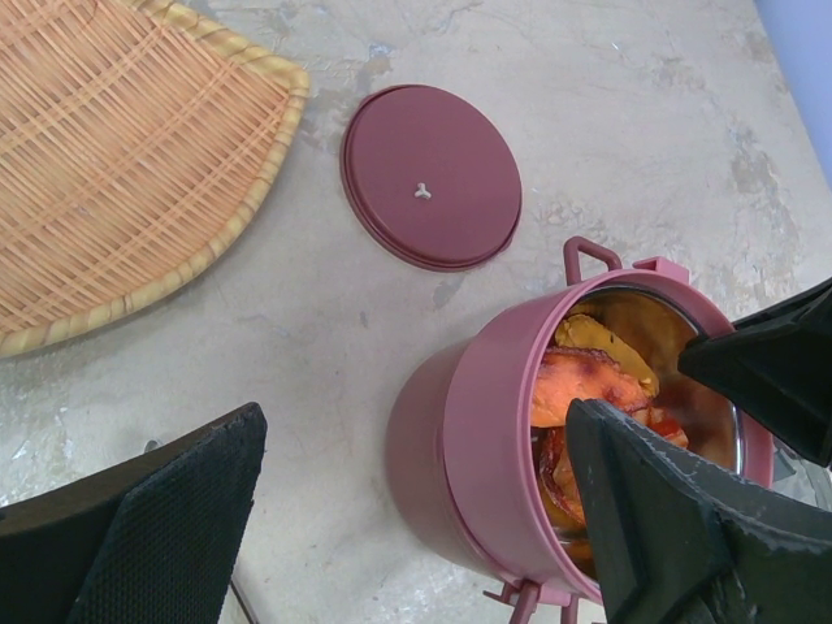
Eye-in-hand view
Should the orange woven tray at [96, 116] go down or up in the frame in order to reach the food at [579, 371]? down
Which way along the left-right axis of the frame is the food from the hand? right
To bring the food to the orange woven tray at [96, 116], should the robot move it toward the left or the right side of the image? left
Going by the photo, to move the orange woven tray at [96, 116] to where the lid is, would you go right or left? right
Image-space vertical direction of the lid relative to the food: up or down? up
